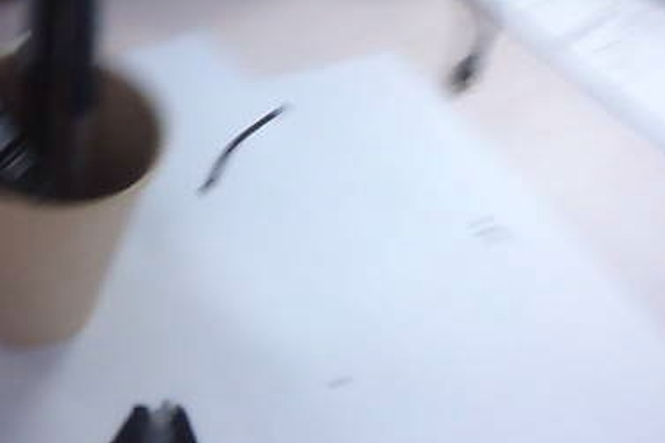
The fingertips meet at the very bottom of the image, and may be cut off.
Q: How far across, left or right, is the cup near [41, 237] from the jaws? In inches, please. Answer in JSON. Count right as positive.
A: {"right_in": -2.1}
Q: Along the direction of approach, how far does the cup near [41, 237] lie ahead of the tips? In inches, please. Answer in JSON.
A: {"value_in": 5.2}
